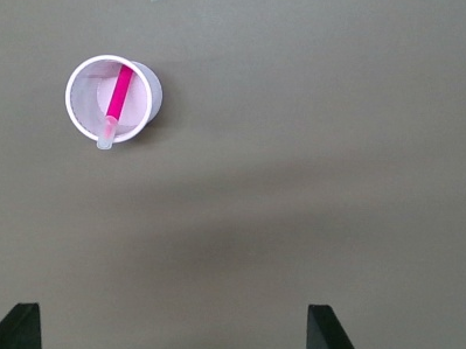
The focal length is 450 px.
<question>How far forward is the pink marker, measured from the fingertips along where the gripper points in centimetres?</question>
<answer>About 29.9 cm</answer>
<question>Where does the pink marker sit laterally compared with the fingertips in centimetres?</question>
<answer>Left: 9.0 cm</answer>
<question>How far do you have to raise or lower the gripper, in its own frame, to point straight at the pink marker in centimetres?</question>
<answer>Up: 4.2 cm</answer>
